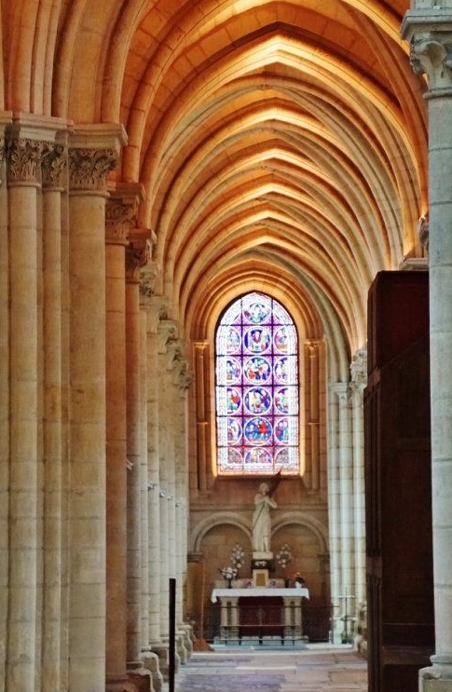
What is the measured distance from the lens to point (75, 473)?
678 inches

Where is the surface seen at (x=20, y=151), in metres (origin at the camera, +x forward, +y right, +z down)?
(15.96, -1.94, -1.85)

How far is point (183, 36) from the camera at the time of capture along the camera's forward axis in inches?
882

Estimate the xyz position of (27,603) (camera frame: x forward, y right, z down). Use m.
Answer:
(15.41, -1.81, 2.34)

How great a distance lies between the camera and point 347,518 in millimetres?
38802

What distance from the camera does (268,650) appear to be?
38251 mm

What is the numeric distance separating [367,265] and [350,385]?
5606 millimetres

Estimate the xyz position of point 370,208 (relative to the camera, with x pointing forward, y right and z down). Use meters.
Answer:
(30.26, 2.61, -2.49)

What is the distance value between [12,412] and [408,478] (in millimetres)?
3893

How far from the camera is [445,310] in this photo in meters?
11.6

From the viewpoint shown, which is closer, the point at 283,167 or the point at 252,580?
the point at 283,167

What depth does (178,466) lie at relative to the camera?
124ft

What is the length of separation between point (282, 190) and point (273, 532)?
1257cm

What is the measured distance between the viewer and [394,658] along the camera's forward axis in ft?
53.8

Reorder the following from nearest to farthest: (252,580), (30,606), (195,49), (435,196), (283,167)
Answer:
1. (435,196)
2. (30,606)
3. (195,49)
4. (283,167)
5. (252,580)

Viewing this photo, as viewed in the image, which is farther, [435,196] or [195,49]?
[195,49]

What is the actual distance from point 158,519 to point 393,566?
13.4 metres

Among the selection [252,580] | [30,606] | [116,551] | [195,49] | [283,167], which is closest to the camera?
[30,606]

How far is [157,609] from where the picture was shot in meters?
27.5

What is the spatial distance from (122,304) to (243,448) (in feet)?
88.8

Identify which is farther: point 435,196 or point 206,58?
point 206,58

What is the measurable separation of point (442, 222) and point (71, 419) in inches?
259

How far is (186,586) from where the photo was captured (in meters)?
40.4
